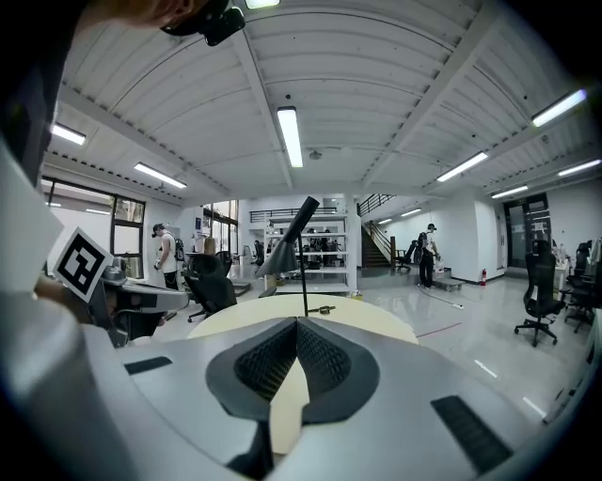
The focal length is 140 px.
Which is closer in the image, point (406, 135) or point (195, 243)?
point (406, 135)

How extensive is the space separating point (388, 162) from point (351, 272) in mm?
2597

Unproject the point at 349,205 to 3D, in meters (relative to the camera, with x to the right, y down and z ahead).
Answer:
(1.341, -1.053, 3.490)

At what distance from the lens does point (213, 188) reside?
10.567 ft

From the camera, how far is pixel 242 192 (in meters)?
3.88

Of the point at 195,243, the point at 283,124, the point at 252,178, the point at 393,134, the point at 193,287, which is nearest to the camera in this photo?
the point at 193,287

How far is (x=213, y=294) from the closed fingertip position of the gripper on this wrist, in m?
1.04

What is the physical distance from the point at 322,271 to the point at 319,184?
2.31m

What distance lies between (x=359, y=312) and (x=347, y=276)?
295.2 cm

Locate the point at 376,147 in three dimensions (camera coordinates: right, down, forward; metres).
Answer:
(1.455, -1.824, 2.117)

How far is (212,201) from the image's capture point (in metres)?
3.88

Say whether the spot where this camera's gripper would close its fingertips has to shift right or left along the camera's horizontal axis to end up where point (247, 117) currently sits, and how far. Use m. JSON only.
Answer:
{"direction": "left", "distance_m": 0.673}

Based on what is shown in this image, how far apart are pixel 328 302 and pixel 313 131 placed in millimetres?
2374

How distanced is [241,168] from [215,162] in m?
0.56

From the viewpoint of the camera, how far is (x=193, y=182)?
301.6cm

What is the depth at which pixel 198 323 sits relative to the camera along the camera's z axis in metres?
1.86

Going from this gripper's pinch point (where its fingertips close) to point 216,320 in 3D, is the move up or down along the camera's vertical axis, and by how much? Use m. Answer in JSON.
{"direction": "down", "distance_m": 0.346}

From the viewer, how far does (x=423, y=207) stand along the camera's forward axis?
3.93m

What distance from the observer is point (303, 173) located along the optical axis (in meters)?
3.21

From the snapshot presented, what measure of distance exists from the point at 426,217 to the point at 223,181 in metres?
6.41

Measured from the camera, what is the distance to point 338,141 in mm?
2079

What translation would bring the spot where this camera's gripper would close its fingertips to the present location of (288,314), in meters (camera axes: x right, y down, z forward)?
(-0.046, 0.338, 0.662)

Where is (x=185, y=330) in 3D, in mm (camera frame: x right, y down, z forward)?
(-1668, 1261, 1616)

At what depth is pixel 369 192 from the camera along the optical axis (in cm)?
361.1

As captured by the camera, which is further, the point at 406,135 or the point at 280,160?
the point at 280,160

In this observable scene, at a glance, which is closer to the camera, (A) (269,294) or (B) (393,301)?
(A) (269,294)

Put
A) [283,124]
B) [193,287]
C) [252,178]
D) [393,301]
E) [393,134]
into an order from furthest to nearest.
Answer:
[252,178] → [393,301] → [393,134] → [283,124] → [193,287]
